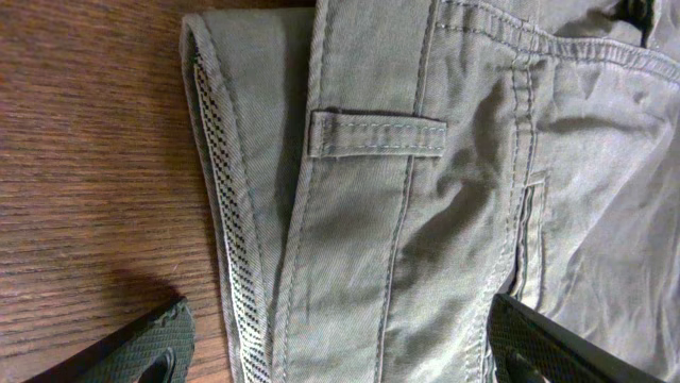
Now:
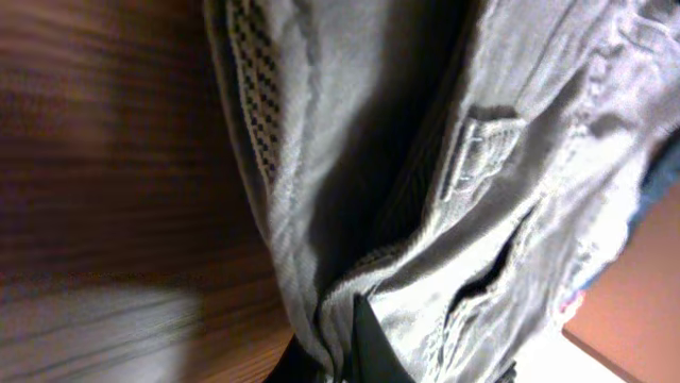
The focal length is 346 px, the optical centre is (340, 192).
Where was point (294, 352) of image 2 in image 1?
on the gripper
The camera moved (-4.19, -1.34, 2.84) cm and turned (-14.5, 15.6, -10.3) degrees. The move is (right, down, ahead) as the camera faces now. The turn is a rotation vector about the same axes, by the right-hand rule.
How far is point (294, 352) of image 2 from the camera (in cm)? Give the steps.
Same point in image 1: it moves with the camera, so can't triangulate
Estimated depth ≈ 6.4 cm
